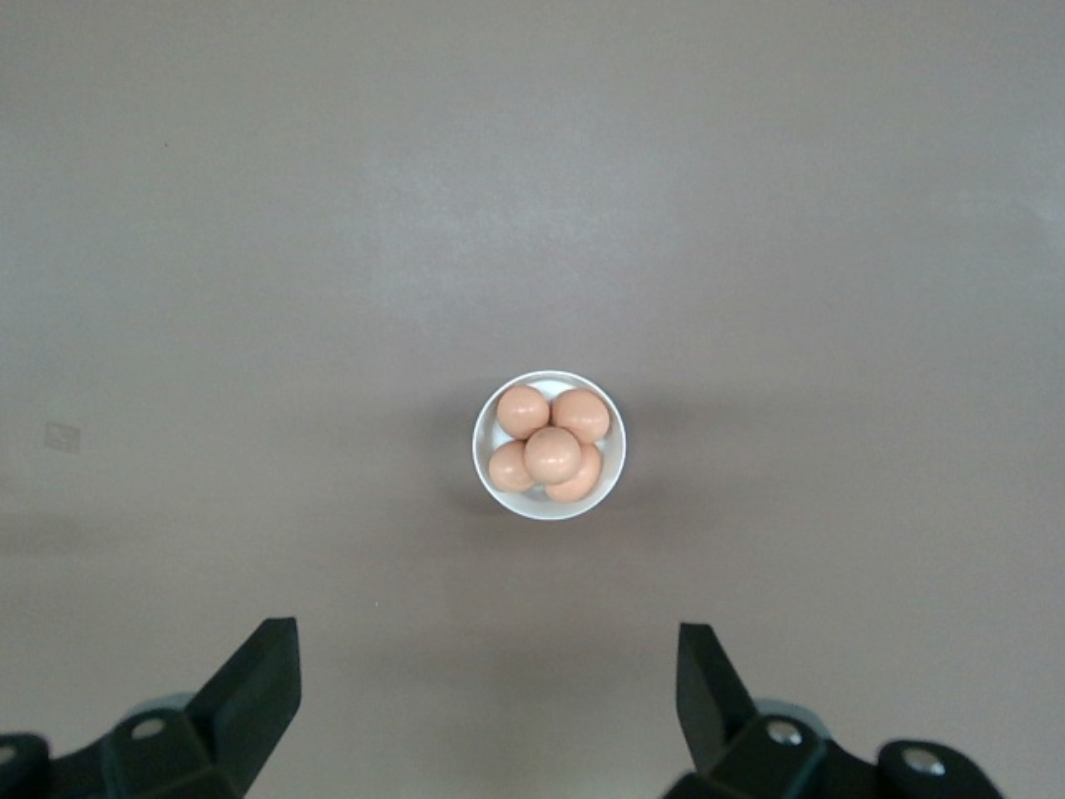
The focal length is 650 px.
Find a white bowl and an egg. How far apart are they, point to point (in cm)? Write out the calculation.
White bowl: pixel (534, 503), depth ≈ 52.6 cm
Egg: pixel (553, 450), depth ≈ 48.6 cm
Offset in the image plane ≈ 4.8 cm
Depth offset = 52.6 - 48.6 = 4.0 cm
Distance = sqrt(offset in the image plane^2 + depth offset^2) = sqrt(4.8^2 + 4.0^2) = 6.2 cm
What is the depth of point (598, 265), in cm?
52.9
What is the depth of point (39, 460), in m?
0.55
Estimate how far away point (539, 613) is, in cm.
57.5
